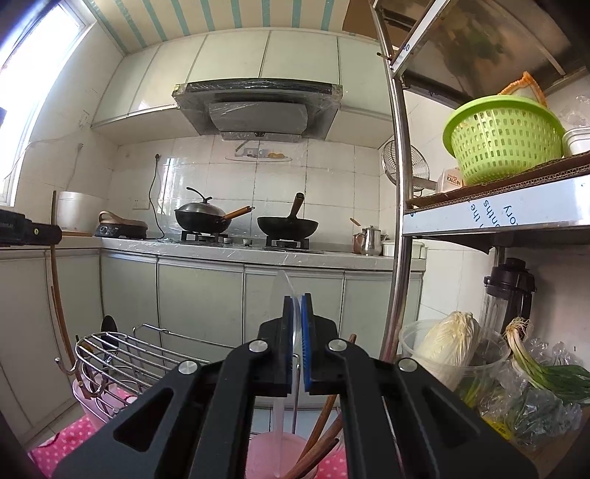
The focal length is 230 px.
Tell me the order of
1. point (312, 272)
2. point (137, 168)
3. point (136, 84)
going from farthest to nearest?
1. point (137, 168)
2. point (136, 84)
3. point (312, 272)

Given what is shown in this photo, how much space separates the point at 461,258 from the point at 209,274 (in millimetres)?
969

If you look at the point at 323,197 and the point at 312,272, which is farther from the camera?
the point at 323,197

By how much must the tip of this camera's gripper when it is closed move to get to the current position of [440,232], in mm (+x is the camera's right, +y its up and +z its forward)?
(220, 53, 170)

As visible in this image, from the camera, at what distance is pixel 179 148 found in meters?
1.398

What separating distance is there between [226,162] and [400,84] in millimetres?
1253

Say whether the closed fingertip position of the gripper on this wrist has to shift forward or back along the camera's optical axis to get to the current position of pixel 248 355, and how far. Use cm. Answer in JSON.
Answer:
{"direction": "back", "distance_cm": 5.5}

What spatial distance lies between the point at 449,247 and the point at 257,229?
3.605ft

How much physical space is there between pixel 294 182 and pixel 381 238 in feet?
2.174

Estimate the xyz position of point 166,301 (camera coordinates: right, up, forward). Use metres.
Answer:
(-0.564, -0.254, 0.843)

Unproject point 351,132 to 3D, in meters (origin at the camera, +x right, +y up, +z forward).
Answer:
(0.350, 0.709, 1.294)

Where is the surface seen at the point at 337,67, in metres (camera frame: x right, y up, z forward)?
(0.249, 1.055, 1.047)

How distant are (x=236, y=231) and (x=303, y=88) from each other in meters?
0.947

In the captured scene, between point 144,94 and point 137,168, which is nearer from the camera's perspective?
point 144,94

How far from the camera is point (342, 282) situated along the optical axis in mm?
887

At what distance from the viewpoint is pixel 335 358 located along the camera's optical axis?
0.076 m

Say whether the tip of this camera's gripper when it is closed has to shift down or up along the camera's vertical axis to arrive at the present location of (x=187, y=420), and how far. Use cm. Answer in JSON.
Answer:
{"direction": "down", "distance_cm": 1.7}

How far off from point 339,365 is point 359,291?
865 mm

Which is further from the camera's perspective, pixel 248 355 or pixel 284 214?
pixel 284 214

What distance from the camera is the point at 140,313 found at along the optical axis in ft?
2.734

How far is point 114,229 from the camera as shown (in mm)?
852

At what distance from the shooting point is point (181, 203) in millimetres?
1401

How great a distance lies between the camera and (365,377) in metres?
0.062

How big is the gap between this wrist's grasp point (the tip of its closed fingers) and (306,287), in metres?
0.762

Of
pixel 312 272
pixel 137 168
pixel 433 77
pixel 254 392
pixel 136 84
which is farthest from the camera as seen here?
pixel 137 168

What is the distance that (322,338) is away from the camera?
89 millimetres

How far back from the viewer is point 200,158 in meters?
1.411
